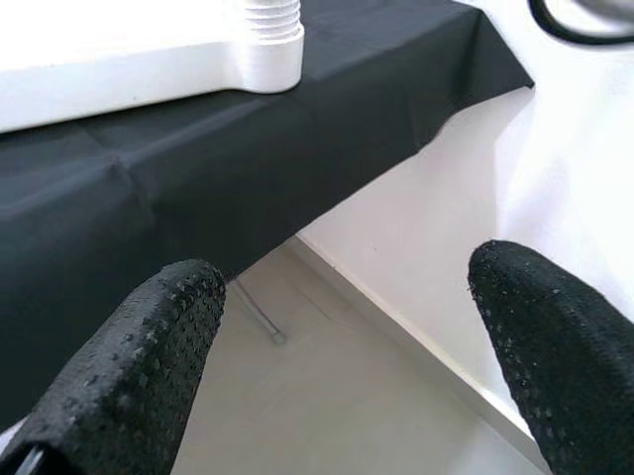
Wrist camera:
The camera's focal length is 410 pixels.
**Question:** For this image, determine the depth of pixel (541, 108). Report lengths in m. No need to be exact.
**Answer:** 0.47 m

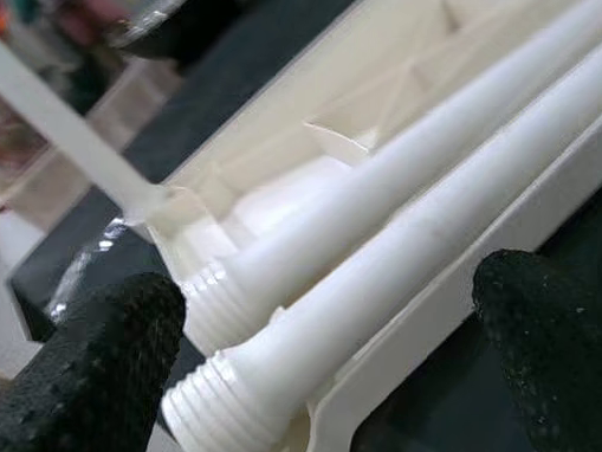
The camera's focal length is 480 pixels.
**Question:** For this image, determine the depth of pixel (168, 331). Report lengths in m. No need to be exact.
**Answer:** 0.09 m

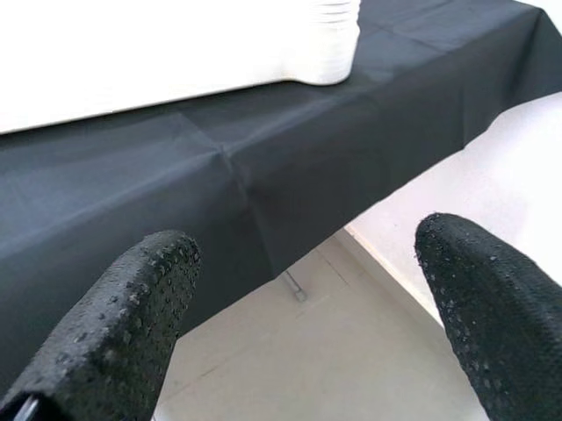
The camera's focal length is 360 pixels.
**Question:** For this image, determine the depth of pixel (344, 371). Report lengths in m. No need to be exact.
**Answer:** 0.82 m

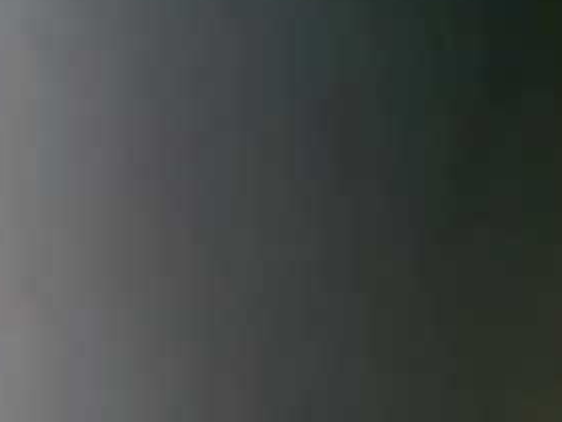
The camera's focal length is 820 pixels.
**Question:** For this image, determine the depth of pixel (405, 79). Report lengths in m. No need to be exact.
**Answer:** 0.05 m

